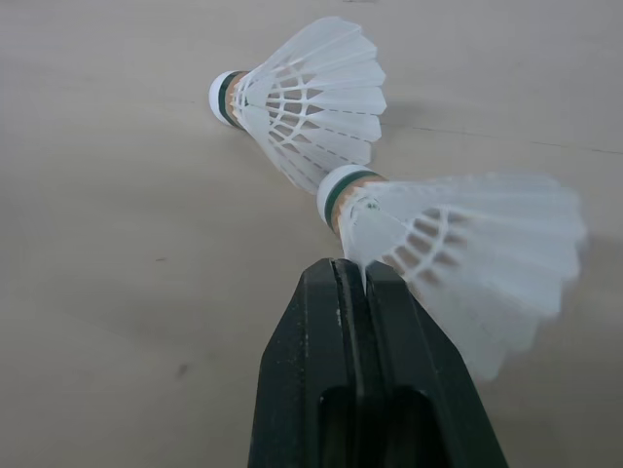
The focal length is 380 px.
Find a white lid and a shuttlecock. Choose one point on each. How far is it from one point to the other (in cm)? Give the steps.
White lid: at (215, 87), depth ~ 18.6 cm
Shuttlecock: at (310, 104), depth ~ 16.7 cm
Gap across the image ~ 4.9 cm
Depth gap = 18.6 - 16.7 = 1.9 cm
Total distance = sqrt(gap across the image**2 + depth gap**2) = sqrt(4.9**2 + 1.9**2) = 5.3 cm
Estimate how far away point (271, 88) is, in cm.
16.2
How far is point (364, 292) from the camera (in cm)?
7.5
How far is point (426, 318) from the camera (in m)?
0.071
